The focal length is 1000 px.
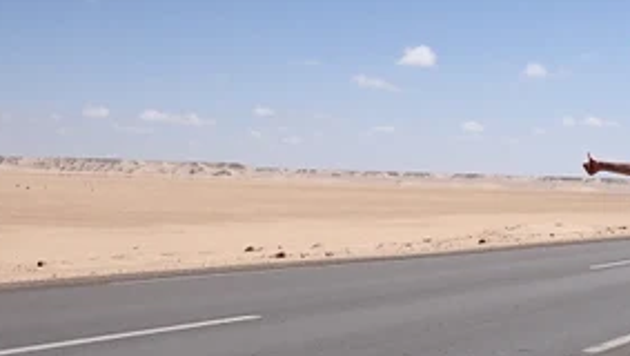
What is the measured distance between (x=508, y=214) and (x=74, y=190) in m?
34.5

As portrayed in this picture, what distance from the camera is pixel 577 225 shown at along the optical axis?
147ft

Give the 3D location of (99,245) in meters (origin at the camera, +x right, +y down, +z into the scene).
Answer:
(-5.51, 1.78, 27.42)

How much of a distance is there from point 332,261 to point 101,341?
10.2 meters

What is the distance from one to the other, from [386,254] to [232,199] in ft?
175

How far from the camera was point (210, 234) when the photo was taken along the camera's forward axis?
3373cm

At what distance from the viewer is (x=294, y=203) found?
237 feet

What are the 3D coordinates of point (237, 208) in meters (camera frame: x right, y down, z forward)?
(-4.46, 1.79, 61.06)

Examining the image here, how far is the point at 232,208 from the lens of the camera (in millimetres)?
60651

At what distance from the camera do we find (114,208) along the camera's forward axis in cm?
5345

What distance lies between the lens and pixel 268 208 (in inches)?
2467

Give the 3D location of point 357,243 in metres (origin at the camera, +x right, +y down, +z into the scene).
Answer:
(1.27, 1.93, 29.55)

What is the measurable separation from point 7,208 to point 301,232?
60.2 feet

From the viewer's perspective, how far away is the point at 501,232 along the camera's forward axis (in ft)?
119

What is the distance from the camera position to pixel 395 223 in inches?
1807

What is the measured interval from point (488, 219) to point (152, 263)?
114ft

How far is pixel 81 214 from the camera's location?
4617 cm

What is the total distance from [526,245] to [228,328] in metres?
15.9
